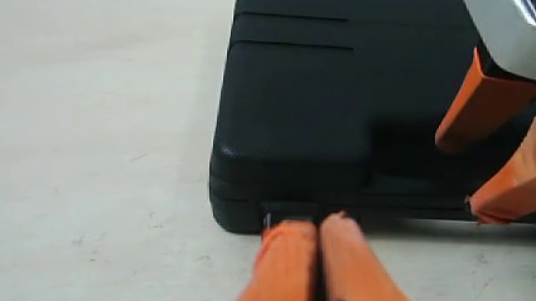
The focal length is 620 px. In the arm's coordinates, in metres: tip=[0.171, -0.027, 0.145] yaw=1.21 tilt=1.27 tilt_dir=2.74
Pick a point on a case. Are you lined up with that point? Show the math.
Case: pixel (326, 98)
Spot straight below the gripper: below the picture
Gap right in the picture: about 0.025 m
Gap up in the picture: about 0.215 m
Picture right, in the arm's axes = (cos(yaw), sin(yaw)) = (cos(1.21), sin(1.21)) = (0.353, 0.936)
Picture up, in the arm's axes = (-sin(yaw), cos(yaw)) = (-0.936, 0.353)
Move = gap right * picture right + gap up * picture up = 0.025 * (0.353, 0.936) + 0.215 * (-0.936, 0.353) = (-0.192, 0.099) m
Goal = tip + move = (0.171, -0.027) + (-0.192, 0.099) = (-0.021, 0.072) m
Length of the move = sqrt((-0.192)^2 + 0.099^2) = 0.216 m
Lined up (within 0.02 m)? 0.216 >= 0.02, so no
